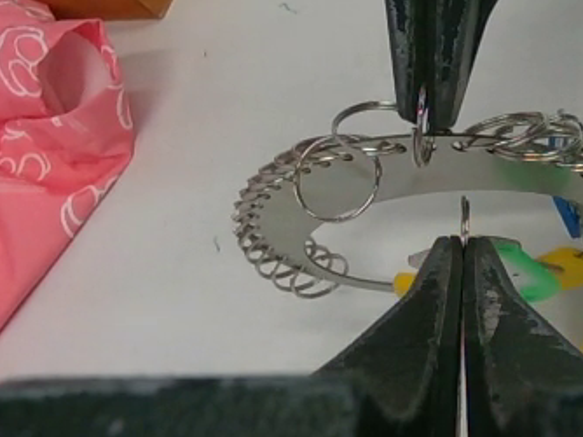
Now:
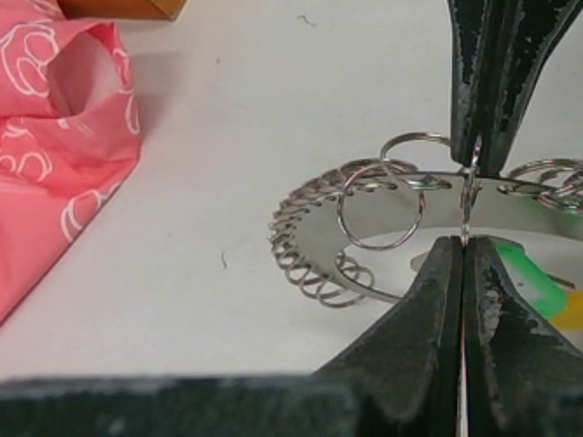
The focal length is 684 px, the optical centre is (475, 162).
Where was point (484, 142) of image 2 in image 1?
[428, 94]
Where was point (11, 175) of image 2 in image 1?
[11, 176]
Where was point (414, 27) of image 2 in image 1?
hidden
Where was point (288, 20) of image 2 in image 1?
[271, 9]
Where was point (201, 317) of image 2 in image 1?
[197, 299]
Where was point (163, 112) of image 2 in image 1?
[154, 107]
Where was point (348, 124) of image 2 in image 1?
[331, 105]
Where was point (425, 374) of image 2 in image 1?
on the gripper
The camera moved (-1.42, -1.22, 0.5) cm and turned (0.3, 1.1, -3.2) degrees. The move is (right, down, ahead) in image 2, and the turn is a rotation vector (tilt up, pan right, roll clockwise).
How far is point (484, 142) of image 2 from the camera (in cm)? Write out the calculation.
Same point in image 1: (428, 94)
Lens distortion: small
Corrected for the turn = (428, 94) rotated by (-0.3, -1.1, 3.2) degrees = (419, 95)
Shift in x = 419 − 484 = -65 px
Pixels from centre = 419 − 475 = -56 px
Depth = (focal length × move right − pixels from centre × move ahead) / shift = (684 × (-1.42) − (-56) × 0.5) / (-65) = (-971.28 − (-28)) / (-65) = -943.28 / (-65) = 14.5 cm
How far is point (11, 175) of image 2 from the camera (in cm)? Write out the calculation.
Same point in image 1: (11, 176)
Lens distortion: too large to triangulate
Depth by eye ≈ 35.5 cm
